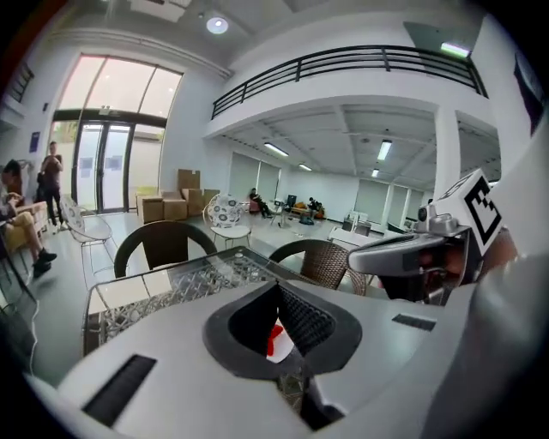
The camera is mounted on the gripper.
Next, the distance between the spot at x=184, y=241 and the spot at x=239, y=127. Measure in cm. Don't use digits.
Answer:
three hundred thirty-nine centimetres
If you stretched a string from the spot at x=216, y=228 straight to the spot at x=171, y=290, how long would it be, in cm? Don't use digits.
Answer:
ninety-nine centimetres
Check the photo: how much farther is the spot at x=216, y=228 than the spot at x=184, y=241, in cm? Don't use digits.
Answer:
fifty-two centimetres
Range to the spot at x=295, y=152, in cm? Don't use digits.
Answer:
four hundred twenty-four centimetres
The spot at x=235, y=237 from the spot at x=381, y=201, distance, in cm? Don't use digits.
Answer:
five hundred sixty-two centimetres
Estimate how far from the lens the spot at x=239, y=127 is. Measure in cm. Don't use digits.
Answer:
two hundred ninety-three centimetres
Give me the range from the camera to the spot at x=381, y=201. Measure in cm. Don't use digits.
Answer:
four hundred thirty-one centimetres
